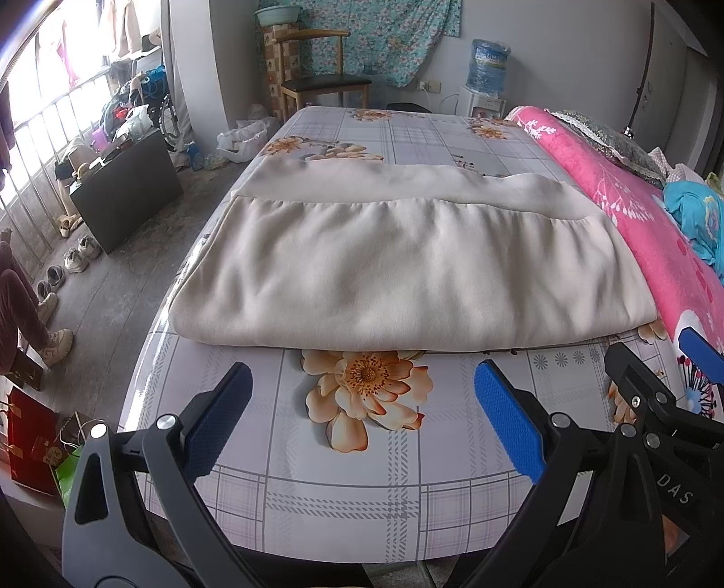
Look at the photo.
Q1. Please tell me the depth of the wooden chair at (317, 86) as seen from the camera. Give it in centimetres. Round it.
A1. 108cm

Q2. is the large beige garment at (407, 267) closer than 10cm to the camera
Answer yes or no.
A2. No

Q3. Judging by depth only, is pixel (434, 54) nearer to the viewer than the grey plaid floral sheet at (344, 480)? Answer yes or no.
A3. No

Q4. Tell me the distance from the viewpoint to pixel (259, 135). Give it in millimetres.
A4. 1321mm

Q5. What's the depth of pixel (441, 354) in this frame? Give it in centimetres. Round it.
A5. 21cm

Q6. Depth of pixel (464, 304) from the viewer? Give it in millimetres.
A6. 197mm

